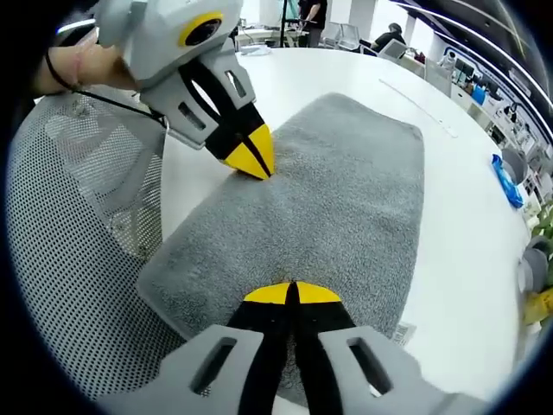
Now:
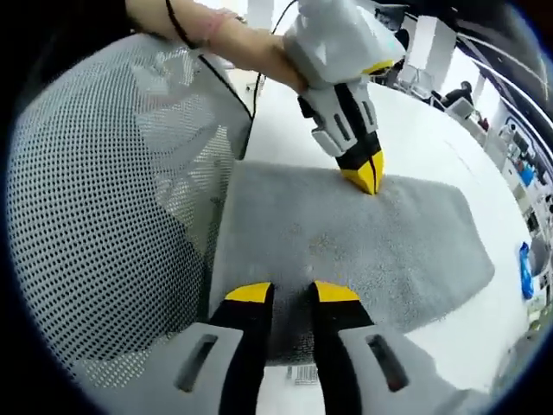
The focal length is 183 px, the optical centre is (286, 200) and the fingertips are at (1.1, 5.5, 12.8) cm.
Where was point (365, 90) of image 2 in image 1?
[232, 56]
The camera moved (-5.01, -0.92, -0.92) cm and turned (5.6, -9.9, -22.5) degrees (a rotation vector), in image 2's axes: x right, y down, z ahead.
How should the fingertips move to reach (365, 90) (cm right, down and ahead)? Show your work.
Same point in image 1: (232, 56)
Lens distortion: too large to triangulate
Depth by eye ≈ 15.1 cm
Right of the camera ≈ 8.2 cm
Down from the camera ≈ -11.4 cm
From the fingertips = (right, down, depth) - fingertips = (8.2, -11.4, 15.1) - (1.1, 5.5, 12.8) = (7.1, -16.9, 2.3) cm
Would closing now pinch that exact spot? no
